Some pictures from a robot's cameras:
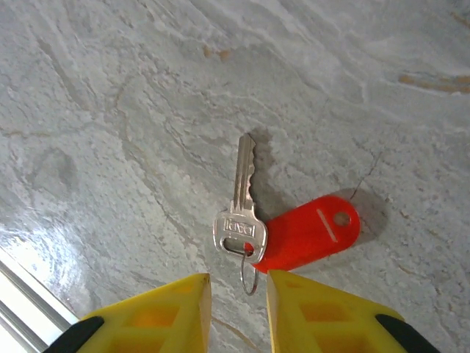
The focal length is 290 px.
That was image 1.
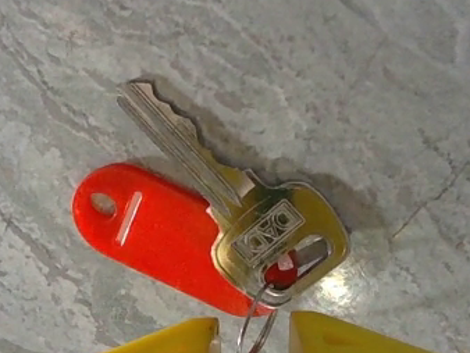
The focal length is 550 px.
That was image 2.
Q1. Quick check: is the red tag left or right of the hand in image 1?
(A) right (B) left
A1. A

